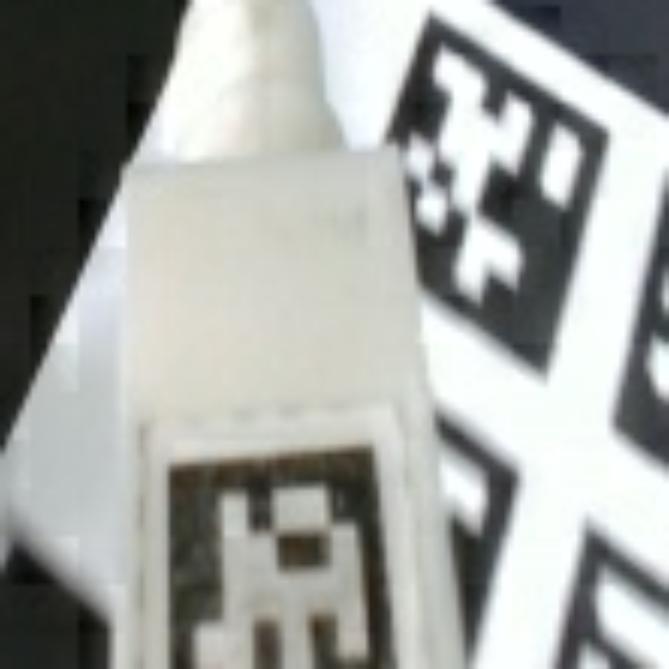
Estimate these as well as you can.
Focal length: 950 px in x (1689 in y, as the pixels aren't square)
Say the depth of pixel (479, 569). Round it.

about 20 cm

How far from the camera would you say pixel (659, 21) is? Round it.

about 26 cm

How far is pixel (641, 219) from me, looking through this camera? Round it.

about 23 cm

Work out how far pixel (611, 165) is from the camera's viewpoint. Round it.

about 24 cm

Are the camera and pixel (57, 473) separated by more than 29 cm? Yes or no?

no

Distance between pixel (57, 473) and pixel (641, 219) please
Round it.

about 14 cm

So how far away from us is pixel (99, 105) in this picture? Round it.

about 23 cm

What's the depth to pixel (557, 388)? Round it.

about 22 cm

